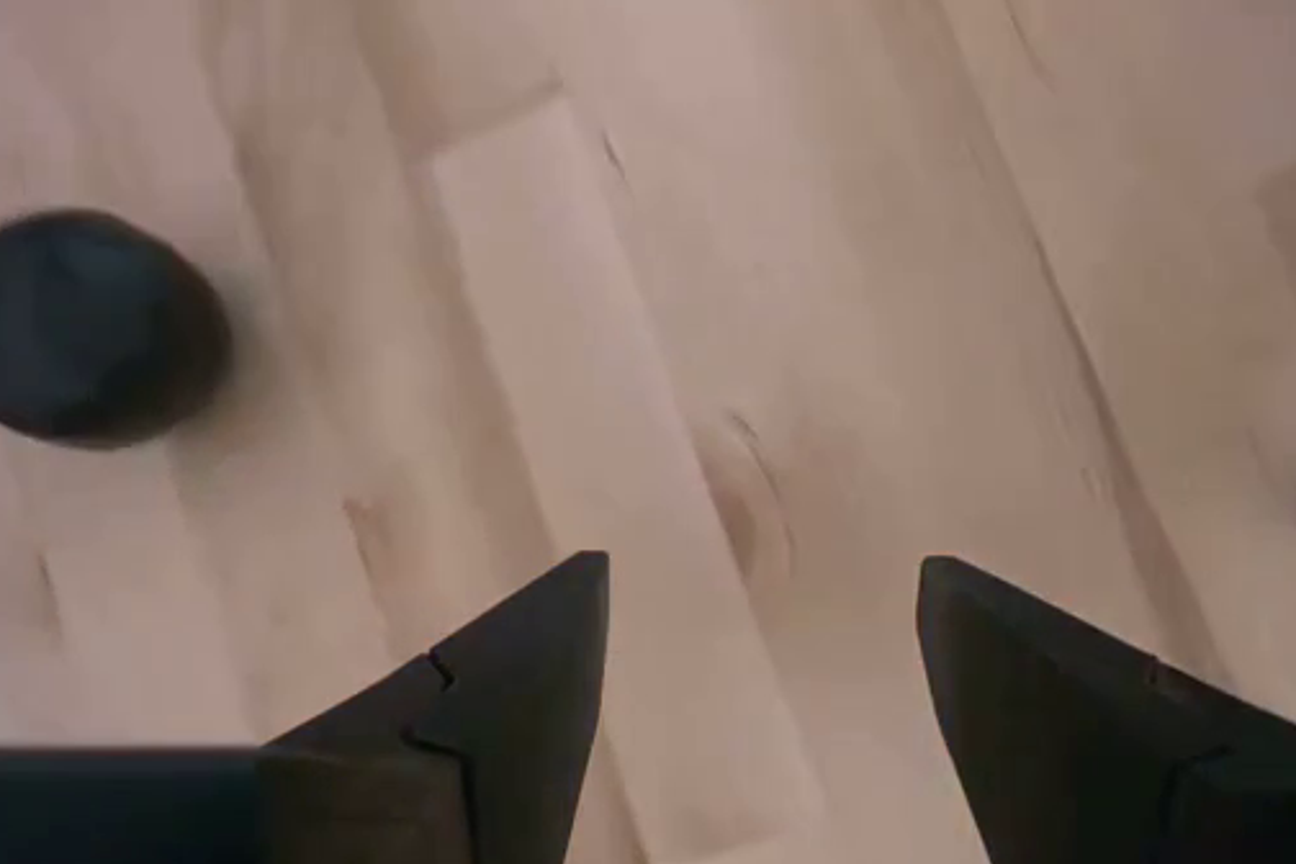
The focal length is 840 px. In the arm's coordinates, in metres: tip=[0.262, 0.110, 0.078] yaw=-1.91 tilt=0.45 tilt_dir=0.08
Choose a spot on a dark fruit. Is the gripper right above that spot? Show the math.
Dark fruit: at (81, 327)
Where the gripper would land: (817, 539)
Gap right in the picture ≈ -0.156 m
Gap up in the picture ≈ 0.047 m
Picture right, in the arm's axes = (cos(yaw), sin(yaw)) = (cos(-1.91), sin(-1.91)) = (-0.333, -0.943)
Picture up, in the arm's axes = (-sin(yaw), cos(yaw)) = (0.943, -0.333)
Move = gap right * picture right + gap up * picture up = -0.156 * (-0.333, -0.943) + 0.047 * (0.943, -0.333) = (0.096, 0.131) m
Target = tip + move = (0.262, 0.110) + (0.096, 0.131) = (0.358, 0.241) m
Distance to move = sqrt(0.096^2 + 0.131^2) = 0.162 m
Lined up (within 0.02 m)? 0.162 >= 0.02, so no
